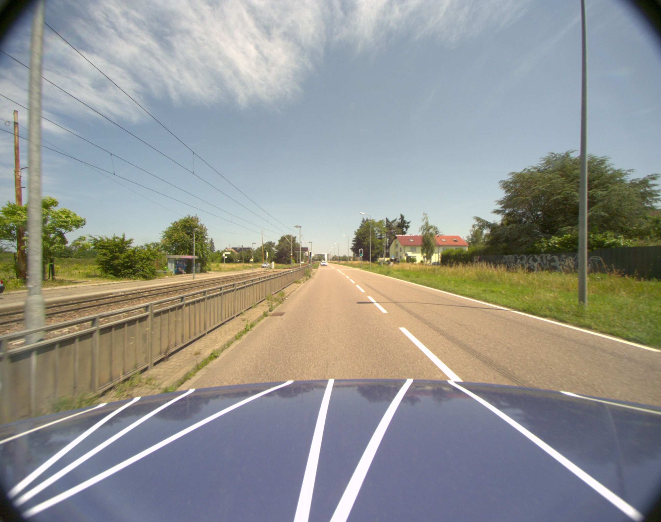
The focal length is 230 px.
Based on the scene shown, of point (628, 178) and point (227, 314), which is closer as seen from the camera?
point (227, 314)

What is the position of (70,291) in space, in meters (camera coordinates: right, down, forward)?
(-16.86, 1.79, 14.98)

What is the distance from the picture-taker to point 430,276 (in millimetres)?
19877

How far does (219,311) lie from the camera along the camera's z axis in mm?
5222

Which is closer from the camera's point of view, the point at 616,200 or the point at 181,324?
the point at 181,324

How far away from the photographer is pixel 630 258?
13869mm

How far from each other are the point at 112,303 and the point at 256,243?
1067 inches

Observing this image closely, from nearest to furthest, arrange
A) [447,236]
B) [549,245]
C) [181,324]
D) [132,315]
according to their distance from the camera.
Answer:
[181,324] → [132,315] → [549,245] → [447,236]

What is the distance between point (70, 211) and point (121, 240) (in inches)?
160

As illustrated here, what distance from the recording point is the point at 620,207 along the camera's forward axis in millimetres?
17218

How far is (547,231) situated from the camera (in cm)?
2394

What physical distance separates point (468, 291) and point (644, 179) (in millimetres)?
22518

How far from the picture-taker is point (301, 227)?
20.3m

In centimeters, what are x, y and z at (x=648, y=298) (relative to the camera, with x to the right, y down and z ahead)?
(990, 110, 725)

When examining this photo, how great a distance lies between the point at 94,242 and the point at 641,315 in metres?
32.4

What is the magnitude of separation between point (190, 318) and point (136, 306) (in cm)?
749

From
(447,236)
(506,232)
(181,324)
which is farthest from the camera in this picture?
(447,236)

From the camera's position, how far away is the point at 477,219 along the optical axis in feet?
87.3

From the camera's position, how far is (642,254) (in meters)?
13.3

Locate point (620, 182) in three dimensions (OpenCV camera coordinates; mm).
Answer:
(22937, -6444, 18429)

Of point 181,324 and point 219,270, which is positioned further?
point 219,270

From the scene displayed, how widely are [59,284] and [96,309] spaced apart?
42.5 ft

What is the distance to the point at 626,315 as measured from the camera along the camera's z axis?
17.8ft
